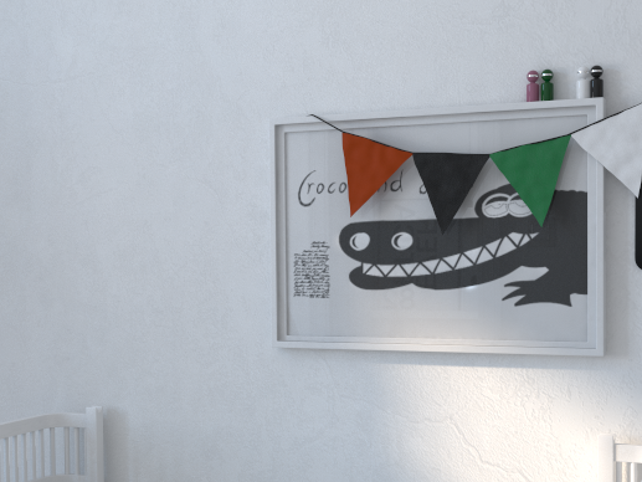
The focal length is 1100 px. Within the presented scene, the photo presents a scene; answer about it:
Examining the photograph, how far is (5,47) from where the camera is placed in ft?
8.82

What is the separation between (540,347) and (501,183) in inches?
13.1

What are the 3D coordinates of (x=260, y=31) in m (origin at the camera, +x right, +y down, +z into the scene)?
(-0.13, -0.45, 2.42)

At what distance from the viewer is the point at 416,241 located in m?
2.25

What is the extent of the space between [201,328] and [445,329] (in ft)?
1.89

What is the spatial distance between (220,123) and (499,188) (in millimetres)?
656

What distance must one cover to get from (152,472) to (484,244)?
37.3 inches

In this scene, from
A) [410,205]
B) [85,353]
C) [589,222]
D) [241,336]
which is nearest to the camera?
[589,222]

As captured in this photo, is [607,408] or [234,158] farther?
[234,158]

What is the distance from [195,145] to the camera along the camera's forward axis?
8.14 feet

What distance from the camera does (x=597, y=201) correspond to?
211 centimetres

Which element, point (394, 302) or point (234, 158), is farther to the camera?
point (234, 158)

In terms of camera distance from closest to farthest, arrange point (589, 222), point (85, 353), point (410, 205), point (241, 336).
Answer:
point (589, 222) → point (410, 205) → point (241, 336) → point (85, 353)

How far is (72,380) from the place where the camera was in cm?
261

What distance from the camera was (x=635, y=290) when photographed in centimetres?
211

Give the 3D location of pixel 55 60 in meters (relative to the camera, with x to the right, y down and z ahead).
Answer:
(-0.63, -0.43, 2.63)

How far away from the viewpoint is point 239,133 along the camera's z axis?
8.00 feet

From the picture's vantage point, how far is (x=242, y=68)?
2436 millimetres

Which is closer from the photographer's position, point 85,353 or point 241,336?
point 241,336

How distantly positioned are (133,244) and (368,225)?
1.93 feet

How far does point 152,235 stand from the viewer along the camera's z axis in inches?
99.4

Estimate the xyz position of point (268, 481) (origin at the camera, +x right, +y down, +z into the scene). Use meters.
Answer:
(-0.11, 0.53, 2.40)

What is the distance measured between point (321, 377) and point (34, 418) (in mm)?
679
